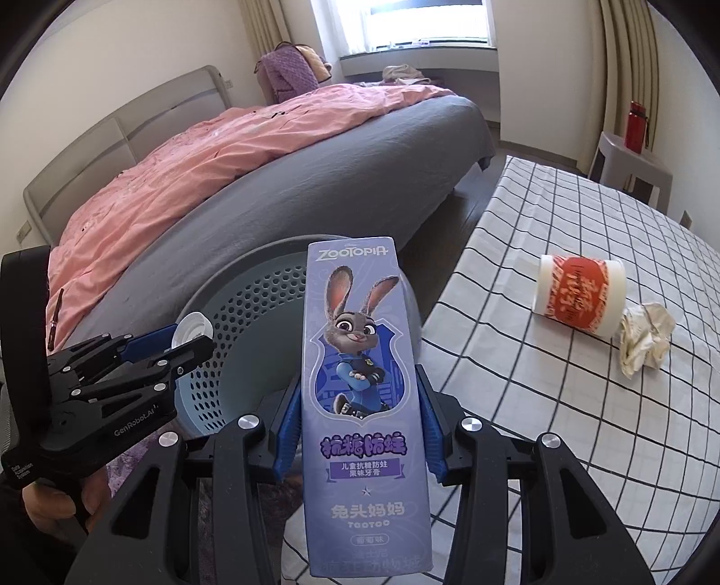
### Pixel (275,263) is further than pixel (595,326) by how much (centimeters)? Answer in a sentence.
Subtracting the depth of pixel (595,326) from that of pixel (275,263) gives 17 cm.

### Pixel (204,384) is further than pixel (570,334) by how much (centimeters)? Answer in a sentence.
Subtracting the depth of pixel (570,334) from that of pixel (204,384) gives 8 cm.

### Pixel (239,79) is further than pixel (208,234) by how much (centimeters)? Answer in a sentence.
Subtracting the depth of pixel (208,234) from that of pixel (239,79) gives 134 cm.

